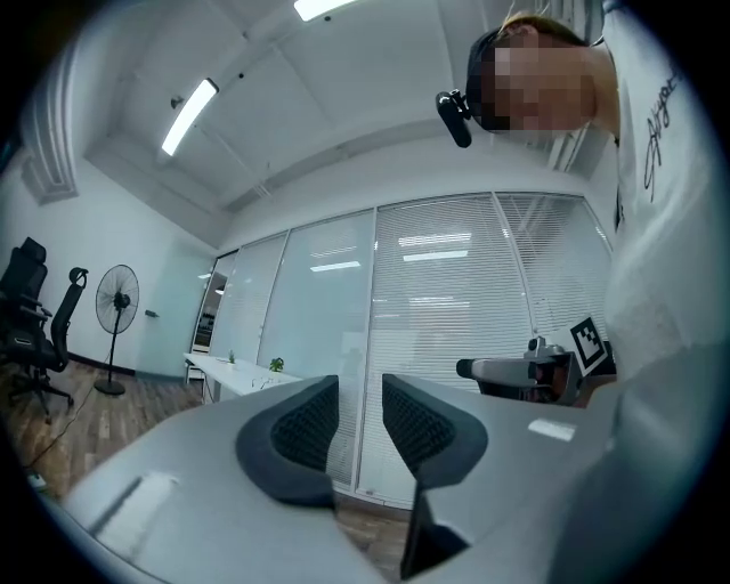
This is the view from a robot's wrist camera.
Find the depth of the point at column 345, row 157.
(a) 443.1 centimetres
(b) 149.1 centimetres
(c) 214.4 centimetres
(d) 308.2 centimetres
c
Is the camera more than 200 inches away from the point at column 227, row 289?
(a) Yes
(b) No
b
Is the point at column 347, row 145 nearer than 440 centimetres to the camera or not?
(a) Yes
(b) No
a
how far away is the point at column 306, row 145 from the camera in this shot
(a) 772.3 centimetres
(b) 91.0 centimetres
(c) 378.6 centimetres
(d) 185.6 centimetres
d
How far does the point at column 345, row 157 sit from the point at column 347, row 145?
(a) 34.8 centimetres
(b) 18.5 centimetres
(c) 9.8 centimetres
b
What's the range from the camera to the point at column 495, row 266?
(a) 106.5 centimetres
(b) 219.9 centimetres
a
